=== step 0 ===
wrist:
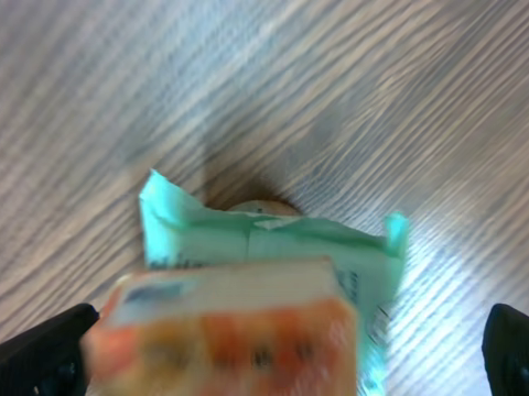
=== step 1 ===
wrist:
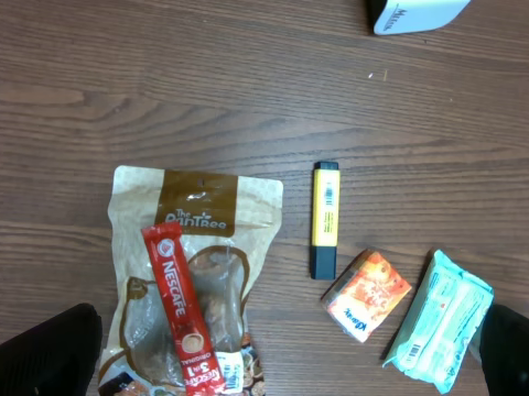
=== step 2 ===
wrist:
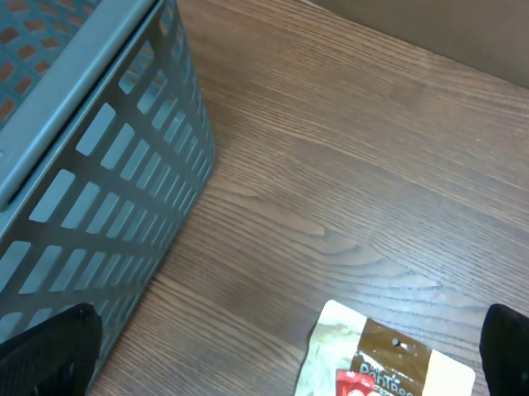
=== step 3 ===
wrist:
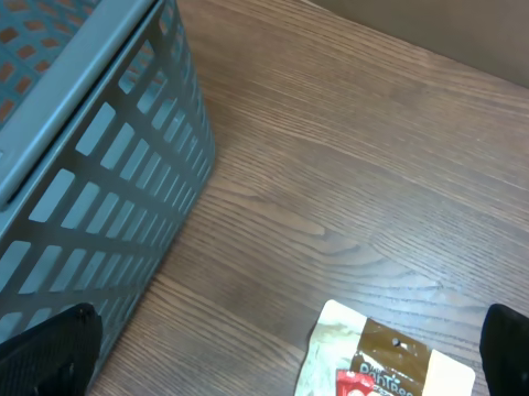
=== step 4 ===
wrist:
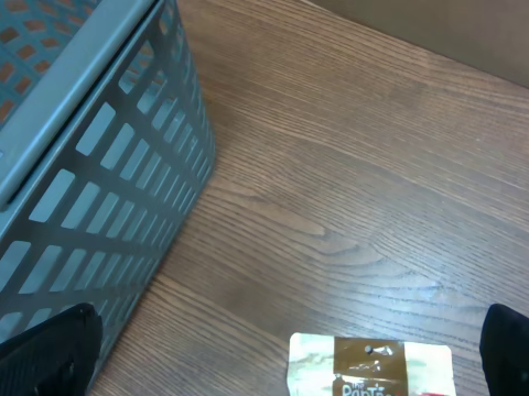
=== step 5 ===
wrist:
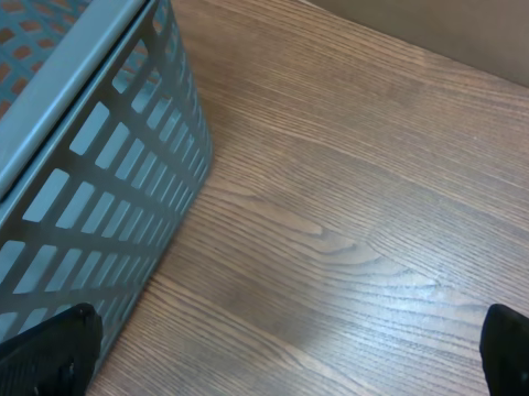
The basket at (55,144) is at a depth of 14cm.
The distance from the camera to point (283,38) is 45cm.
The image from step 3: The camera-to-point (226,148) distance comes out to 42cm.
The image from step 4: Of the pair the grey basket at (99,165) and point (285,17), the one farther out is point (285,17).
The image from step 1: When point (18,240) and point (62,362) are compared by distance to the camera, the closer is point (62,362).
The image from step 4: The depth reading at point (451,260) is 36cm.
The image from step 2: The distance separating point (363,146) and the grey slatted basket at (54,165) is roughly 32cm.
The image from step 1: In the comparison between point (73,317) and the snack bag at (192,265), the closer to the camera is point (73,317).
